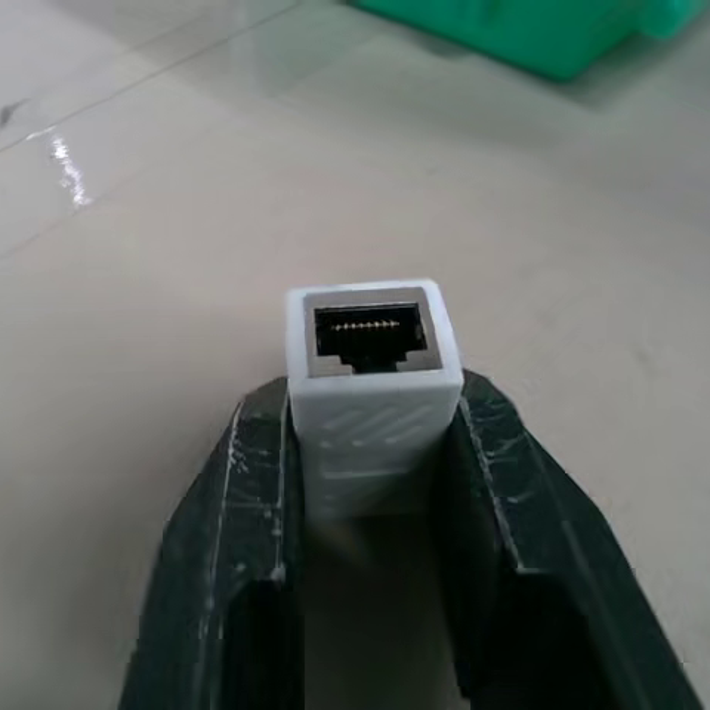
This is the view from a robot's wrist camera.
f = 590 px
[request] Estimate the small white plastic cube-shaped coupler's real width, not how big it looks in the image. A rough figure will do. Spell it out.
[reply] two centimetres
[request] Guess how far the small white plastic cube-shaped coupler is from the lens. A rough figure will do. Spell it out.
[reply] seven centimetres
[request] Check the length of the small white plastic cube-shaped coupler. A rough figure will do. Spell it out.
[reply] three centimetres
